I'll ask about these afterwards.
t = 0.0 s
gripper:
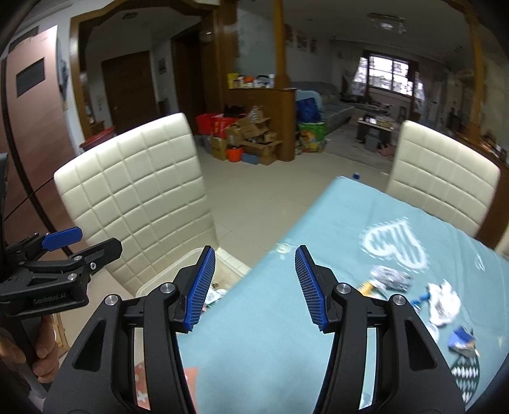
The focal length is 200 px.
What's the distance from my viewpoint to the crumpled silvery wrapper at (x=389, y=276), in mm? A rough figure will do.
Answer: 242 millimeters
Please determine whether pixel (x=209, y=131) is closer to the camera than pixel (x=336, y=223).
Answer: no
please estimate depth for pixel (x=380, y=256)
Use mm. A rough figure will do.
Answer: 300 millimeters
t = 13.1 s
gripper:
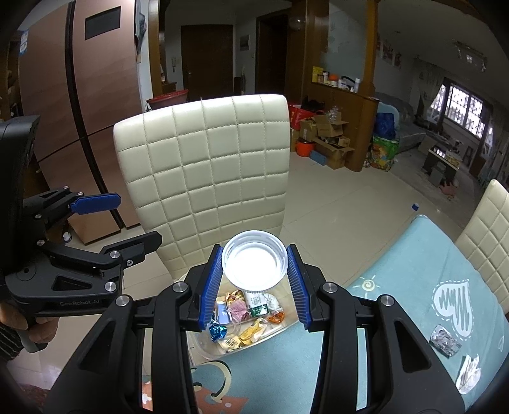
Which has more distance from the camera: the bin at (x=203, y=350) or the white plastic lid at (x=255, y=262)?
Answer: the bin
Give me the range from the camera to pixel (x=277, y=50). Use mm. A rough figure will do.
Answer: 2554 millimeters
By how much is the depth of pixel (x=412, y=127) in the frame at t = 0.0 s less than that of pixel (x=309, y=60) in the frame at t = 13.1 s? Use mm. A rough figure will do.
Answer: 1446 millimeters
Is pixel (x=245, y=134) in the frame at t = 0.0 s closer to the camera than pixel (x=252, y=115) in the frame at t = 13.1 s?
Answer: no
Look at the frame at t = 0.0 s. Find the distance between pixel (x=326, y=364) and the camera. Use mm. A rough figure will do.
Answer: 176 millimeters
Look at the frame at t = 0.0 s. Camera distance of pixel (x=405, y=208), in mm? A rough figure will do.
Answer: 397 millimeters
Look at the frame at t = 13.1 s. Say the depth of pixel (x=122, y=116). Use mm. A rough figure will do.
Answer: 870 millimeters
